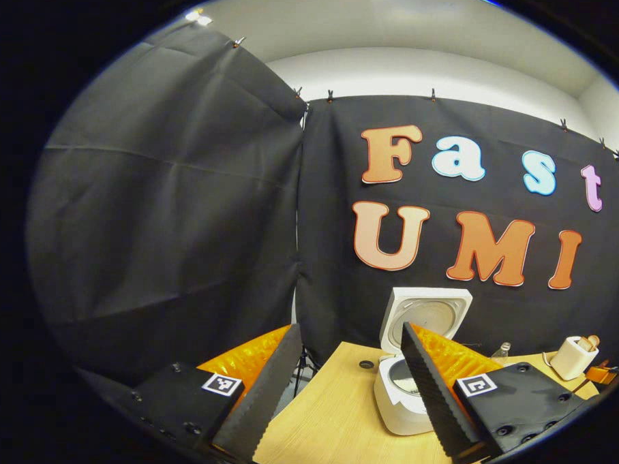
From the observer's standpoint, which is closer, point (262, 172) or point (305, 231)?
point (262, 172)

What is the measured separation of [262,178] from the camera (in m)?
0.816

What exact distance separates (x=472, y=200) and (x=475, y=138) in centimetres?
34.4

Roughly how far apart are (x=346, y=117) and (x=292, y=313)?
1.168m

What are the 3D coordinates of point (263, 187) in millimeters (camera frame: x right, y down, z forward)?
(-184, -195, 827)

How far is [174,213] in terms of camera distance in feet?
1.629

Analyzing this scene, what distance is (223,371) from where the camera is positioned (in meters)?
0.084

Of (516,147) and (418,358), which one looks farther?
(516,147)

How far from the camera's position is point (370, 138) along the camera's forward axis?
0.901m

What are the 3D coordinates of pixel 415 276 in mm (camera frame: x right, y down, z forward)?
(415, 205, 772)

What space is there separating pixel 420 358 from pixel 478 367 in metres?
0.034

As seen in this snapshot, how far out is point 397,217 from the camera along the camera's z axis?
817mm

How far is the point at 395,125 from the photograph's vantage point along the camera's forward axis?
0.849m

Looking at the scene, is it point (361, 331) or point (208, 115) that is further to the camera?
point (361, 331)

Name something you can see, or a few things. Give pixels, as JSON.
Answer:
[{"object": "white rice cooker", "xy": [399, 407]}]

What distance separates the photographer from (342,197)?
97.0cm

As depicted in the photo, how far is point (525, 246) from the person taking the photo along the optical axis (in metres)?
0.544

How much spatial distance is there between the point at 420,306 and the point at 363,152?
2.542ft
